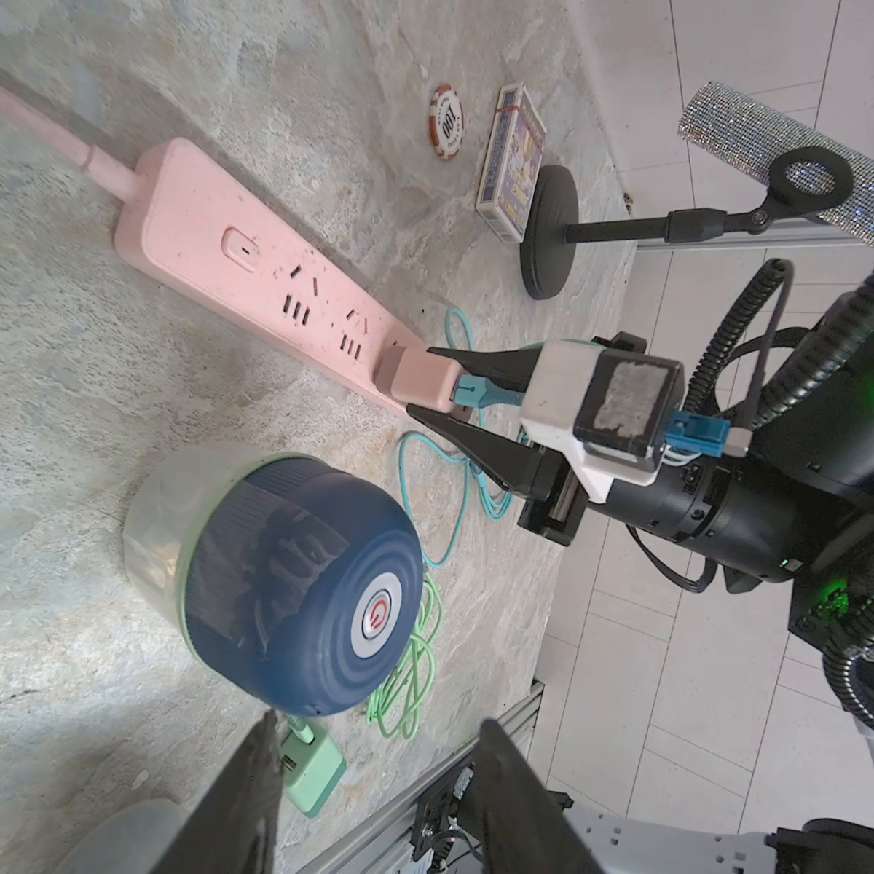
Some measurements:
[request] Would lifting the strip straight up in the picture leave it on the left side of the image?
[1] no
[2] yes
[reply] [2]
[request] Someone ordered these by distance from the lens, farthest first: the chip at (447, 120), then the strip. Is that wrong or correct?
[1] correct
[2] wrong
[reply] [1]
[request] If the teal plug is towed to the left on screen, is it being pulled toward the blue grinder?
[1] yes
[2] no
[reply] [1]
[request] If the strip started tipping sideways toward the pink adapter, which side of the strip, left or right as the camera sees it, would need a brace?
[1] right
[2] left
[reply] [1]
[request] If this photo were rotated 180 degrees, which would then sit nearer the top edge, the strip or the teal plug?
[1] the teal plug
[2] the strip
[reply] [1]
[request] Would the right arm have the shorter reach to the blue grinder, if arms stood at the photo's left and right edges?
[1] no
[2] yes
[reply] [1]
